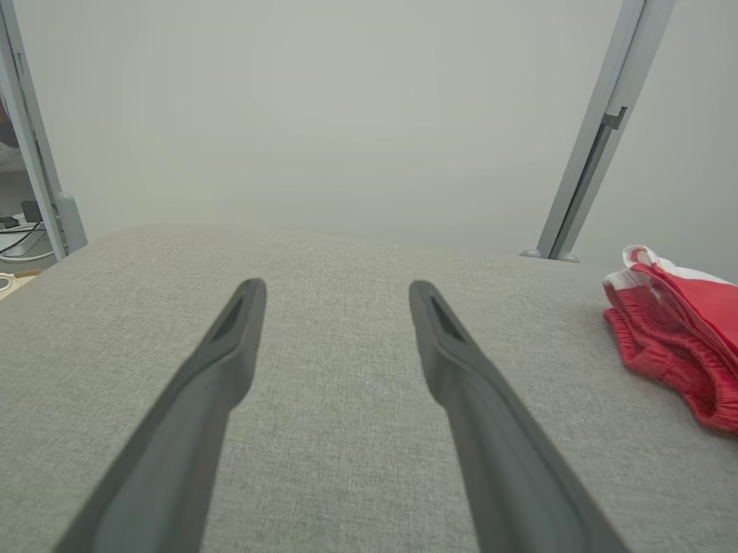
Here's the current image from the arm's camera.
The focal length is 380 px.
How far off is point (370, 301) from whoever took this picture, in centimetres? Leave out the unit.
31.8
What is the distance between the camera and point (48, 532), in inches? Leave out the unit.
6.1
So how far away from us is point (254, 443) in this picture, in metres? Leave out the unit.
0.200
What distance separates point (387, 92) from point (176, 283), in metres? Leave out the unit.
0.467
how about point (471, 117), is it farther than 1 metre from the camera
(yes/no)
no
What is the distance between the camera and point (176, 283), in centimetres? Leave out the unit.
32.2
